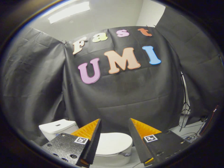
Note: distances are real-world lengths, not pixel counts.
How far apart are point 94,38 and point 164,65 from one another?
1.139 m

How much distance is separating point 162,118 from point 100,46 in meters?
1.281

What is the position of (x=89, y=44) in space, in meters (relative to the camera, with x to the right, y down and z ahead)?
(-0.352, -0.686, 0.966)

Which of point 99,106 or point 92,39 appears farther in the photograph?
point 92,39

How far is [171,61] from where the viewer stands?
71.6cm

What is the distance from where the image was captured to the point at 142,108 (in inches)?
25.08

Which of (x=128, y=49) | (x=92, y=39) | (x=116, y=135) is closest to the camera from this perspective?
(x=116, y=135)

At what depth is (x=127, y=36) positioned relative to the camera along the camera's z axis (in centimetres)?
90.1

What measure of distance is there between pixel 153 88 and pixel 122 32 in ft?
3.535

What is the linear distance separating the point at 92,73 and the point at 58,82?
1.477 ft

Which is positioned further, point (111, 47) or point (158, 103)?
point (111, 47)

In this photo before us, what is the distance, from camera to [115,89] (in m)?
0.735

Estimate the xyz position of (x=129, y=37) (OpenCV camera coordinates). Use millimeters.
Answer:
(245, -786, 887)

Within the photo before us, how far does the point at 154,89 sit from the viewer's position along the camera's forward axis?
66.0cm

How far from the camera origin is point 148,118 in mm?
602

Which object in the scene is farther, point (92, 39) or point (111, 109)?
point (92, 39)

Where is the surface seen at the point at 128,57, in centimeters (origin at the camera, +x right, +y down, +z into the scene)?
(18.4, -35.1, 79.5)

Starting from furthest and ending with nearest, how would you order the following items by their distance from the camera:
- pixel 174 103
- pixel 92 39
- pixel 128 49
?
pixel 92 39 > pixel 128 49 > pixel 174 103

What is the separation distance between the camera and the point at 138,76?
2.385ft

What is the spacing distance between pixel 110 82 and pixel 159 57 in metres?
0.702

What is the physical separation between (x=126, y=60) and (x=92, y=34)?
3.045 feet

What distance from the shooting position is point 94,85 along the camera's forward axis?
0.788 m

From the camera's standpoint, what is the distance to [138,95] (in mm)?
676
